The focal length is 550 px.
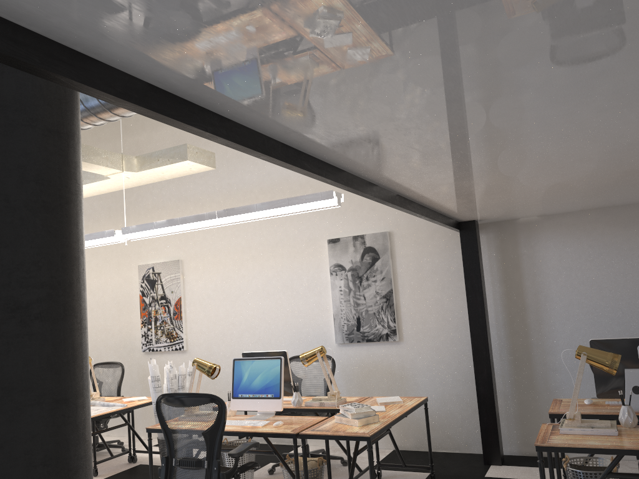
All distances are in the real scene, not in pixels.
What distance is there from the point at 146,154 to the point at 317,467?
137 inches

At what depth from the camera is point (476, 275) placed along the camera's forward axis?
525 cm

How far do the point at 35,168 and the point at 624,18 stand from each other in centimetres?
203

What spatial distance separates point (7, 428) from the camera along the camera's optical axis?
1961mm

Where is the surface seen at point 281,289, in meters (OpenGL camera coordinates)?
(-0.45, -0.49, -6.62)

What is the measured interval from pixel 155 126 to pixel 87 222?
1817 mm

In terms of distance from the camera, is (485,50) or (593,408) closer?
(485,50)

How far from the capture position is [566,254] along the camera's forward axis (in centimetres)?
525

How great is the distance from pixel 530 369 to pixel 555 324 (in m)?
0.50

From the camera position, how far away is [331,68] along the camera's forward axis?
164 centimetres

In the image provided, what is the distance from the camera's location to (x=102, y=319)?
791cm

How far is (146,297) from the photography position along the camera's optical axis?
7.51 m

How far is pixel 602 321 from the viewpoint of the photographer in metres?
5.08

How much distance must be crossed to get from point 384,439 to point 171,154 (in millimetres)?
3724

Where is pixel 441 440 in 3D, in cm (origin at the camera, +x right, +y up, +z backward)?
(125, -197, -568)

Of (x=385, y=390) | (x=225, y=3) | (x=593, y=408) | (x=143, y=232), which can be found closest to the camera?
(x=225, y=3)

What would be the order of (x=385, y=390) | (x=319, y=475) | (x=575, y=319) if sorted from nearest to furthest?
(x=319, y=475), (x=575, y=319), (x=385, y=390)

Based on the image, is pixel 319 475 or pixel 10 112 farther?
pixel 319 475

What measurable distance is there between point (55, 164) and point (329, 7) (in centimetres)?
140

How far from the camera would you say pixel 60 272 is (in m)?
2.15

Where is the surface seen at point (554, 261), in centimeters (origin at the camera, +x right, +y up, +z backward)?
(225, -13, -529)

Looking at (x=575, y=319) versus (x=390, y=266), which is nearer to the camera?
(x=575, y=319)

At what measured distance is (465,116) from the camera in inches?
85.6
